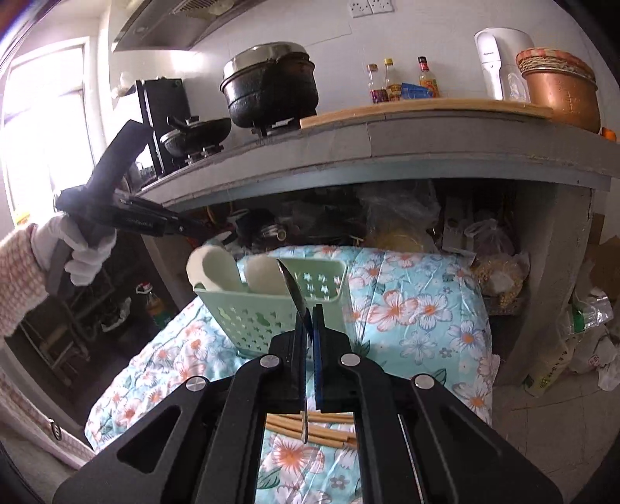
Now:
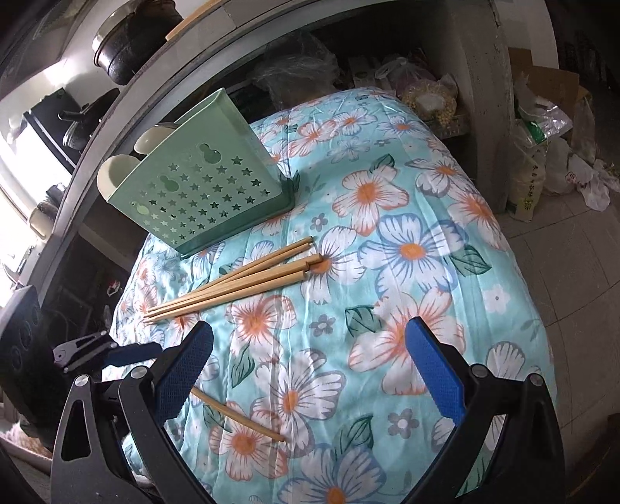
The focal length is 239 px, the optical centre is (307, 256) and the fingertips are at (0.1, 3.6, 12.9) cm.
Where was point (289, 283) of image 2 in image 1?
[328, 444]
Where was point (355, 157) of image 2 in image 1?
[420, 360]
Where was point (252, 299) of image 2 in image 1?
[296, 441]
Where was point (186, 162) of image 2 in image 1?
[287, 318]
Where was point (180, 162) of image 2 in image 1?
[282, 315]
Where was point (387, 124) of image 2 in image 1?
[457, 329]
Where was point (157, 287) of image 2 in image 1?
[206, 366]
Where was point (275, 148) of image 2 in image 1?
[358, 302]
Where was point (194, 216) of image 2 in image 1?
[269, 344]
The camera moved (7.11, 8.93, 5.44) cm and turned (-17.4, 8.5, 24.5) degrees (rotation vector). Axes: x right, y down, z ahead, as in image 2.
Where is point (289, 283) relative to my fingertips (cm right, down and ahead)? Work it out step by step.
In image 1: (328, 444)
Lens distortion: too large to triangulate
Estimated depth ≈ 18.9 cm
Right of the camera = (x − centre x) × depth ÷ focal length = (289 − 307) × 18.9 ÷ 239 = -1.4 cm
Down from the camera = (y − centre y) × depth ÷ focal length = (283 − 256) × 18.9 ÷ 239 = 2.1 cm
From the fingertips = (right, down, depth) − fingertips = (-1.4, 2.1, 18.9) − (0.1, 3.6, 12.9) = (-1.5, -1.5, 6.0) cm
Is that point where the fingertips would close? no
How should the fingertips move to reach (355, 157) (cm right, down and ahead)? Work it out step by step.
In image 1: (420, 360)
Lens distortion: too large to triangulate
Estimated depth ≈ 22.9 cm
Right of the camera ≈ 5.0 cm
Down from the camera ≈ -10.2 cm
From the fingertips = (right, down, depth) − fingertips = (5.0, -10.2, 22.9) − (0.1, 3.6, 12.9) = (4.9, -13.8, 10.0) cm
Is that point where the fingertips would close? no
